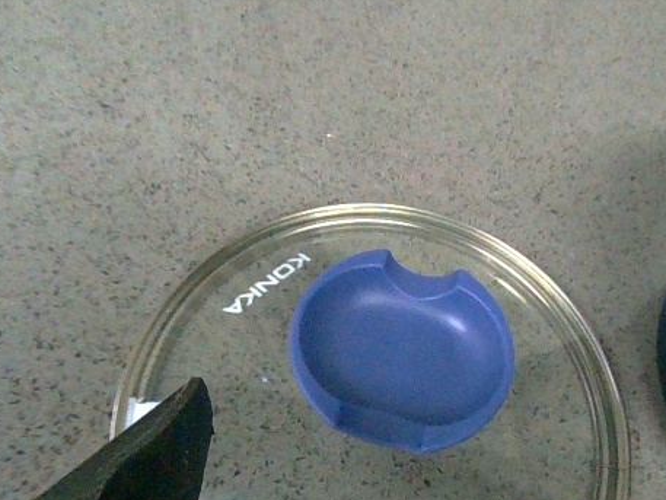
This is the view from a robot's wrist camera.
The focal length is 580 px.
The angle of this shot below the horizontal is 52°.
